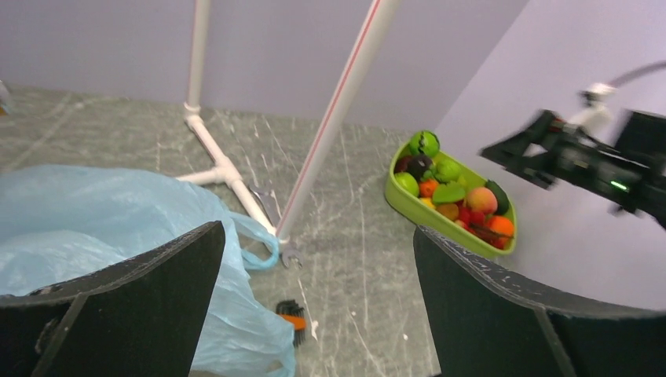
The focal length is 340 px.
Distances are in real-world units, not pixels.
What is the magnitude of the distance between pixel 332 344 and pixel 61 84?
74.8 centimetres

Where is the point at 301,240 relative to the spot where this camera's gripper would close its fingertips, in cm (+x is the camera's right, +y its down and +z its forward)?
(-5.6, 8.2, 52.9)

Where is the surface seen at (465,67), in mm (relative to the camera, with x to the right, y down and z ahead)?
(404, -375, 1023)

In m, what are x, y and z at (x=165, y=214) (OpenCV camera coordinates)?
(-0.186, 0.026, 0.377)

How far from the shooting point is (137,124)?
0.719m

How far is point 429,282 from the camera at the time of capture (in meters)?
0.127

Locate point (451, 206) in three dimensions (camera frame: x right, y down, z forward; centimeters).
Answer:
(28.5, 3.7, 81.0)

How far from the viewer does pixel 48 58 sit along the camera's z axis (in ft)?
2.145

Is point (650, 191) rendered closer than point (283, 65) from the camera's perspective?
Yes

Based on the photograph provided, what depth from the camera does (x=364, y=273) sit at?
26.88 inches

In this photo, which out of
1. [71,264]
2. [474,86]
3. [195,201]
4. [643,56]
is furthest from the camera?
[474,86]

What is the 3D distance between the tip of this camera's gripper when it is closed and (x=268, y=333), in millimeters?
284

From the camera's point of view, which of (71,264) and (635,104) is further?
(635,104)

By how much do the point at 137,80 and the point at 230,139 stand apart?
0.232 m

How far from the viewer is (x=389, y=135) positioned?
3.581 feet

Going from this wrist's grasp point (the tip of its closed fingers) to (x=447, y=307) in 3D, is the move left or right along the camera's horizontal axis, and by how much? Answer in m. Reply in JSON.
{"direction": "right", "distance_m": 0.042}

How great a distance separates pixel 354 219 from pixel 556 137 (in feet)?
1.386

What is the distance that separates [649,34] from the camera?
0.695m

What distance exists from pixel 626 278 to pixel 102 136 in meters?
1.128

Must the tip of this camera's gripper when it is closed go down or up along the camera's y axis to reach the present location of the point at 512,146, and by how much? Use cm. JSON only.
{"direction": "up", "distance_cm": 8.7}

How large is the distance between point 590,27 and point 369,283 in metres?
0.784

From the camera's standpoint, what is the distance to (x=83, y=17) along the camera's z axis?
62.5cm

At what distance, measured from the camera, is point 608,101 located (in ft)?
2.465

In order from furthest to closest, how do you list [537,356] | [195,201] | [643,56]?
[643,56] → [195,201] → [537,356]

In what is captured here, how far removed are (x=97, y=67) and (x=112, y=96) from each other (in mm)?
68

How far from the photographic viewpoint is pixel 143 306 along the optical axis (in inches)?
3.40

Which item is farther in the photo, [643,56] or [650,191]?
[643,56]
